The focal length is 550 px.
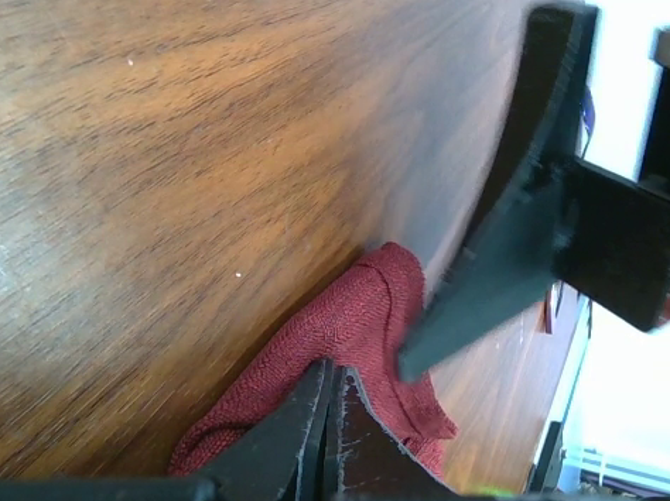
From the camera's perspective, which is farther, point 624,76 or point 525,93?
point 624,76

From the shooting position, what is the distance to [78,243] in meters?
0.09

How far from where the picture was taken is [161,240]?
0.11m

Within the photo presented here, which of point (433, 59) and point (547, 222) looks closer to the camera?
point (547, 222)

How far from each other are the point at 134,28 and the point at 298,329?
0.249 feet

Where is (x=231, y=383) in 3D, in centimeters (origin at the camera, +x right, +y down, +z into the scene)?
(-2.4, 3.1, 12.9)

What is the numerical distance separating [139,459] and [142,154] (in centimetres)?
5.9

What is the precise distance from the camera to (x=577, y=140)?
0.17 meters

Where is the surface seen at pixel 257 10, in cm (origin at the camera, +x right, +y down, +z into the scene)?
(-1.7, -5.3, 12.6)

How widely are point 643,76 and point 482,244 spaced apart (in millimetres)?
443

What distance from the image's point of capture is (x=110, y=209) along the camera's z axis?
0.10m

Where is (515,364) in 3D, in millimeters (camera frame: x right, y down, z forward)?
(125, 79, 372)

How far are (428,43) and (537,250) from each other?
8.6 cm

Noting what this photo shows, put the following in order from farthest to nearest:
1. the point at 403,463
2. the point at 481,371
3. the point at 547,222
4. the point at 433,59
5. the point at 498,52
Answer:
the point at 481,371
the point at 498,52
the point at 433,59
the point at 547,222
the point at 403,463

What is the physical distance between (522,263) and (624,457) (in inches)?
29.18

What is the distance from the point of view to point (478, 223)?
17.1cm

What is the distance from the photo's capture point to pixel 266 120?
0.432 feet

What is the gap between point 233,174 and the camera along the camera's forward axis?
12.4 cm

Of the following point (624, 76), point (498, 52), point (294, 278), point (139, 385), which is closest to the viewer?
point (139, 385)

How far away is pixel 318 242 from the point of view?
0.15 meters

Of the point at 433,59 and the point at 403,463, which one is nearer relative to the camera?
the point at 403,463

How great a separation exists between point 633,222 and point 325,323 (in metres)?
0.10

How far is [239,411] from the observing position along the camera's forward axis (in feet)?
0.41
